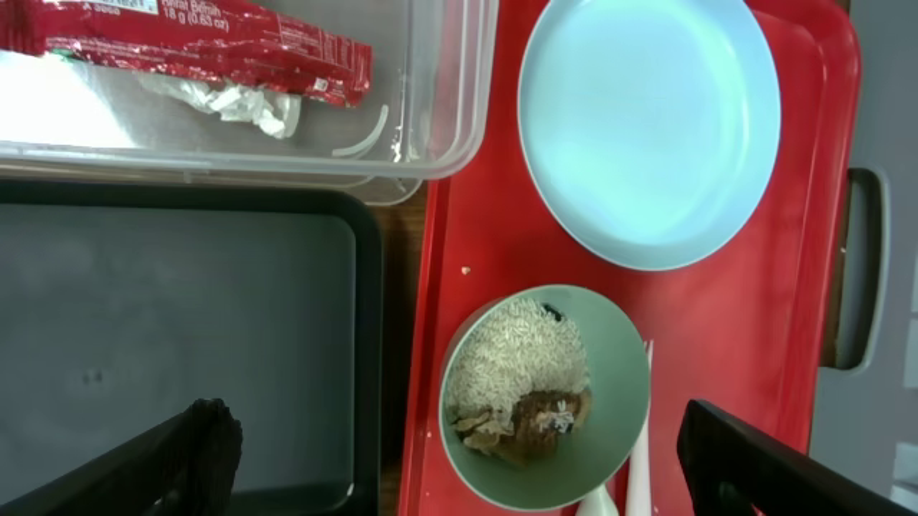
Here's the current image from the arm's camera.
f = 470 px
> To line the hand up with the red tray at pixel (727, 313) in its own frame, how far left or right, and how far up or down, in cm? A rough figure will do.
right: 19 / down: 10
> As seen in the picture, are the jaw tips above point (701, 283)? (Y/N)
N
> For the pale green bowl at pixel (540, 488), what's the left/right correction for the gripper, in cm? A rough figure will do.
right: 4
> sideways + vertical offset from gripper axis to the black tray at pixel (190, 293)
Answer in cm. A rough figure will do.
left: 13 / down: 4
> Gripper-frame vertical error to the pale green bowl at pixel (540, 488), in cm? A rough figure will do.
down: 15
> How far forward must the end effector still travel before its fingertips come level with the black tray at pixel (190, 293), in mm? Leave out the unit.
126
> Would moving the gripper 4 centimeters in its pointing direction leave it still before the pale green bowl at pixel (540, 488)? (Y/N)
Y
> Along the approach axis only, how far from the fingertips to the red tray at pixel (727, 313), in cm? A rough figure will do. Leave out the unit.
21
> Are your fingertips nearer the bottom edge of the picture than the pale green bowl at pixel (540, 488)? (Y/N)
N
